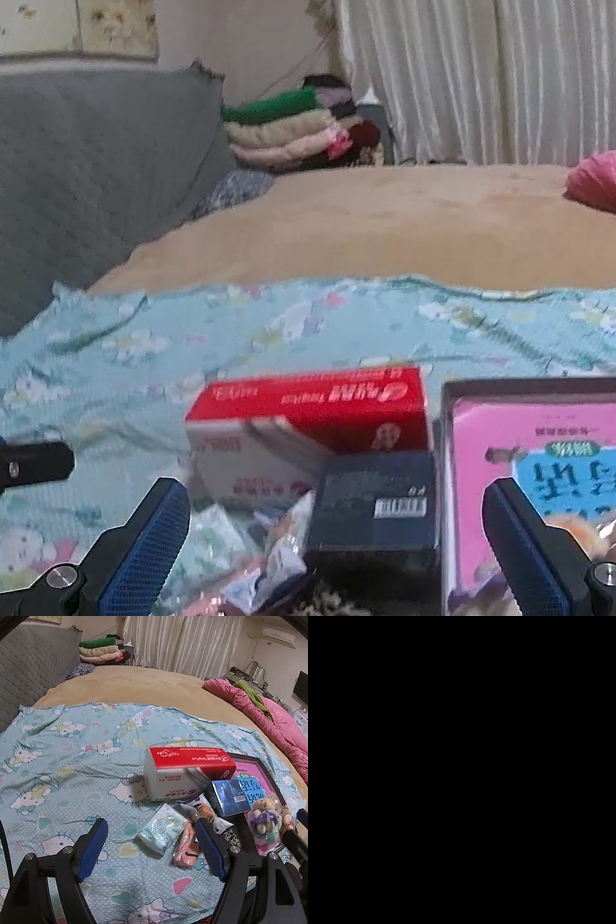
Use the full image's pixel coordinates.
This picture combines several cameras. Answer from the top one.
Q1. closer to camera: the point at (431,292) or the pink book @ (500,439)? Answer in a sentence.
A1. In the depth comparison of the point at (431,292) and the pink book @ (500,439), the closer one is the pink book @ (500,439).

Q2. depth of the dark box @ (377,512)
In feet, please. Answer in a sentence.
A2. The z-distance from the camera to the dark box @ (377,512) is 0.8 feet.

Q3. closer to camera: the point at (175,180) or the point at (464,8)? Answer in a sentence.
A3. The point at (175,180) and the point at (464,8) differ in depth, and the closer of them is the point at (175,180).

